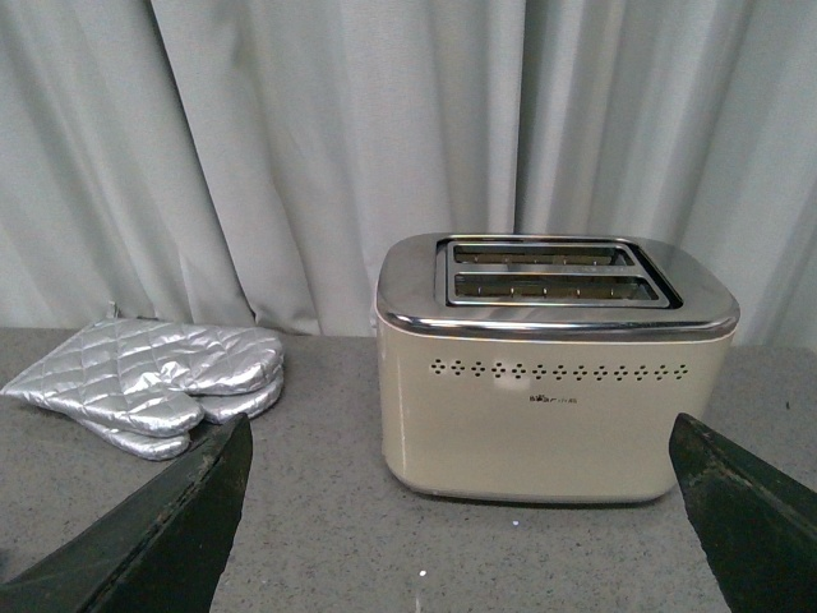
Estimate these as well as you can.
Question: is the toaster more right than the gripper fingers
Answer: yes

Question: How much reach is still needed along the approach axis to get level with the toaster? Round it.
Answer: 20 centimeters

